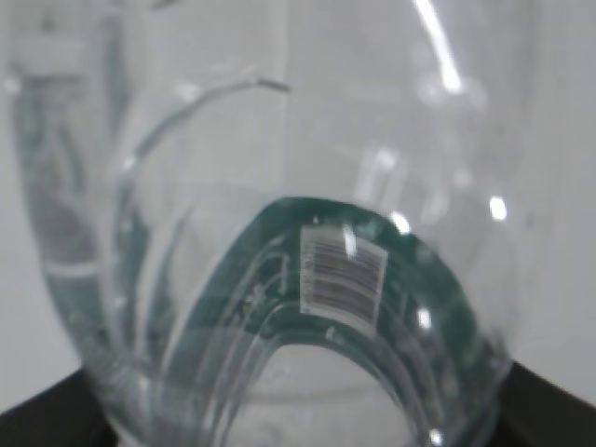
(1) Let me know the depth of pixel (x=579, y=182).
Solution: Roughly 0.269m.
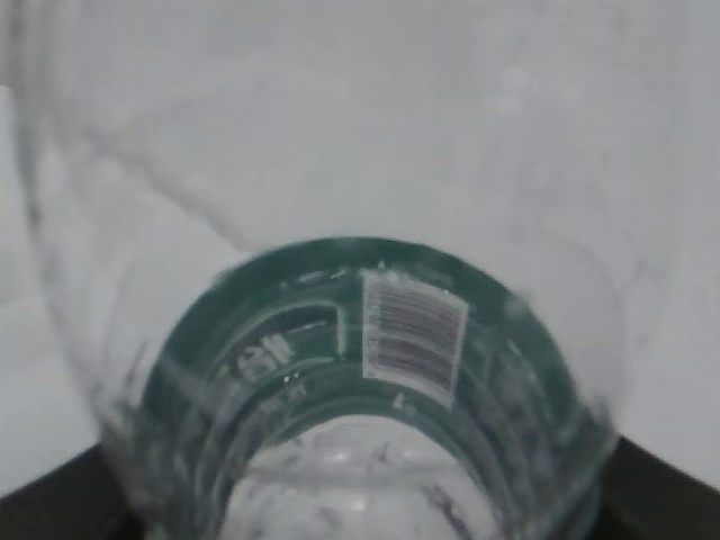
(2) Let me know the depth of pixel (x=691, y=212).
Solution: Roughly 0.343m.
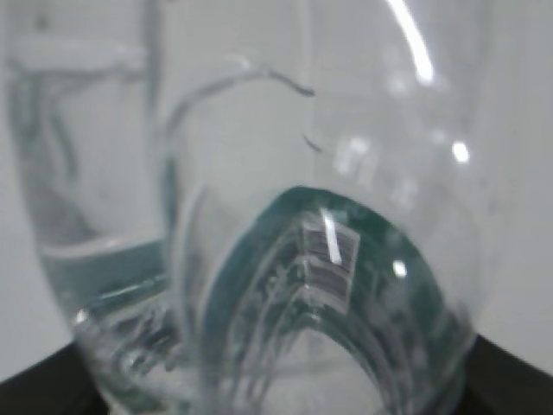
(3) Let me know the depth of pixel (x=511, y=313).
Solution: Roughly 0.241m.
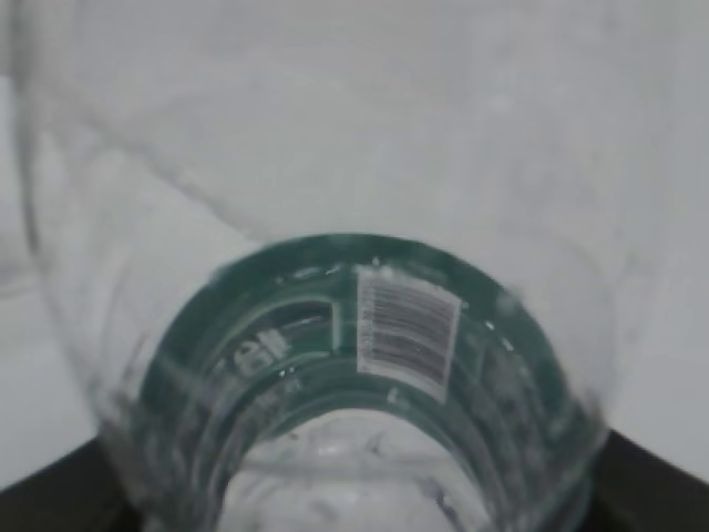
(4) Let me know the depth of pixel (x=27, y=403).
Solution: Roughly 0.329m.
